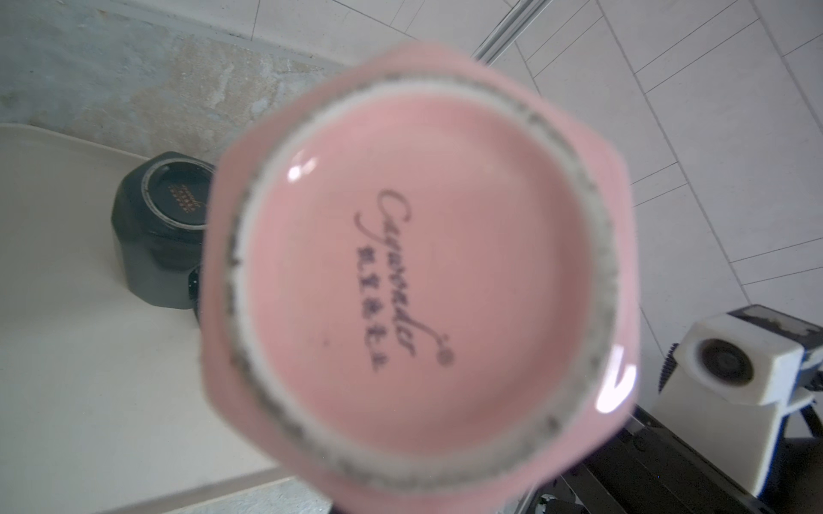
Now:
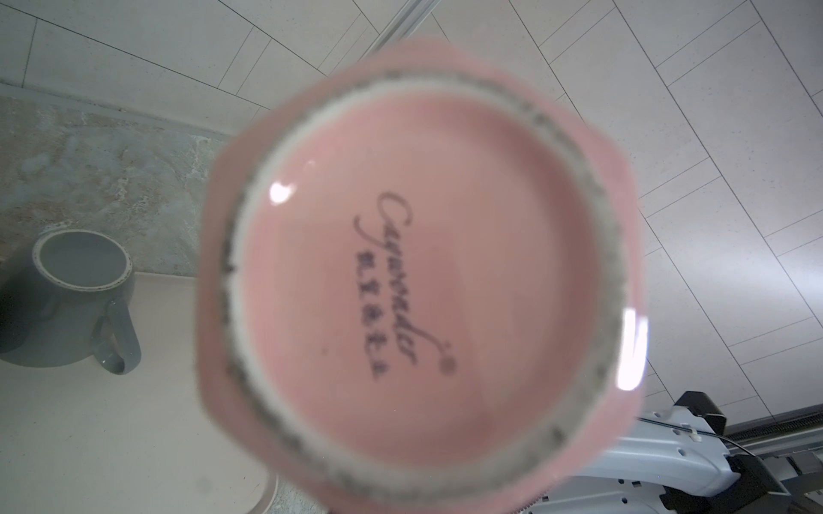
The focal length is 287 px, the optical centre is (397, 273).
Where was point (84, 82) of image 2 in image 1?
[291, 30]
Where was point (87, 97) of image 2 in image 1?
[291, 44]
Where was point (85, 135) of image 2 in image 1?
[289, 79]
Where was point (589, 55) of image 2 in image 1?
out of view
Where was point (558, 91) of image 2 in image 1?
out of view
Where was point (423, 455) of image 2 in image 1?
moved
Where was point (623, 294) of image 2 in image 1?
moved
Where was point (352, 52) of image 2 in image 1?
out of view
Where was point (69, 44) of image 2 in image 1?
out of view
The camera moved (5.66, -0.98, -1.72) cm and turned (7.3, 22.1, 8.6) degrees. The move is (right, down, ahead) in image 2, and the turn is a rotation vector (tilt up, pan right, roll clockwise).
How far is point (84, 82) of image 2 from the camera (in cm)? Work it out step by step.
In image 1: (291, 30)
Lens distortion: small, but non-square pixels can throw off triangulation
Depth ≈ 38.7 cm
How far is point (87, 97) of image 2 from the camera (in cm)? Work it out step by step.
In image 1: (291, 44)
Lens distortion: small, but non-square pixels can throw off triangulation
Depth ≈ 40.1 cm
